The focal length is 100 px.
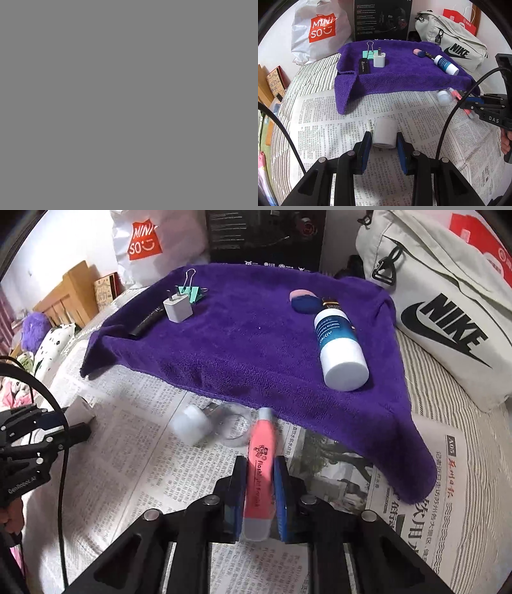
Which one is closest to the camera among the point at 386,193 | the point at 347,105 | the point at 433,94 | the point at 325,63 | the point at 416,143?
the point at 386,193

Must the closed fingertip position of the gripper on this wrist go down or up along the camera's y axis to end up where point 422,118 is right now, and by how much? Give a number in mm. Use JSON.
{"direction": "up", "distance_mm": 21}

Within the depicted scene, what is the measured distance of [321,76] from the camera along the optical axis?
0.199m

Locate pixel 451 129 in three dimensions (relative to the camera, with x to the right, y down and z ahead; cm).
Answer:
(11.4, 3.3, 13.3)

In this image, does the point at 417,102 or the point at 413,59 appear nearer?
the point at 417,102

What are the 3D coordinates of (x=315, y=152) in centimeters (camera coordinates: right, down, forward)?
(-9.5, 6.0, 10.3)

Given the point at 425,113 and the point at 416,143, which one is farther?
the point at 425,113

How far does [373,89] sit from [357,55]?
0.162 meters

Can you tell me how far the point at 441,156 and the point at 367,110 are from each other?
13.0 cm

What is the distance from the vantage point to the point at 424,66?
9.12 inches

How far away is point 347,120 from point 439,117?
0.486ft

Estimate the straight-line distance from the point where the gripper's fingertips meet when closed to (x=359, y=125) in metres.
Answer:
0.037

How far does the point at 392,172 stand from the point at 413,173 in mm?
41

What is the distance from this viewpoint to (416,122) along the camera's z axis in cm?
14.1

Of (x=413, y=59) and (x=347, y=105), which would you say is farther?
(x=413, y=59)

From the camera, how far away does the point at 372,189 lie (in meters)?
0.084

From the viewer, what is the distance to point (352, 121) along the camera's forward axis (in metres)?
0.137

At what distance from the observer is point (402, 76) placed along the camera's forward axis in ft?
0.483

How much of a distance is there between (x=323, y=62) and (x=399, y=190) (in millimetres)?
359

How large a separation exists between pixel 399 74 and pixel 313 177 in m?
0.166

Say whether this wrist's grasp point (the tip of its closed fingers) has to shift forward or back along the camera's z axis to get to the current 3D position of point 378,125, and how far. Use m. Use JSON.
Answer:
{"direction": "back", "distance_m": 0.019}

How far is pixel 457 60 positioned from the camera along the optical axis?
28.4cm

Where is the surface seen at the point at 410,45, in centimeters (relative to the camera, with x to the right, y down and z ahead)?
(9.4, -22.7, 27.5)

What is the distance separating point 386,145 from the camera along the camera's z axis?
104 mm

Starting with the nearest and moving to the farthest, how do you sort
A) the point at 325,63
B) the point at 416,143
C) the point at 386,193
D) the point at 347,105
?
1. the point at 386,193
2. the point at 416,143
3. the point at 347,105
4. the point at 325,63

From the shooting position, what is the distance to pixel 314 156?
0.099 meters

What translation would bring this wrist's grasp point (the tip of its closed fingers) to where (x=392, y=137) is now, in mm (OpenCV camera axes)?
(10, -4, -25)
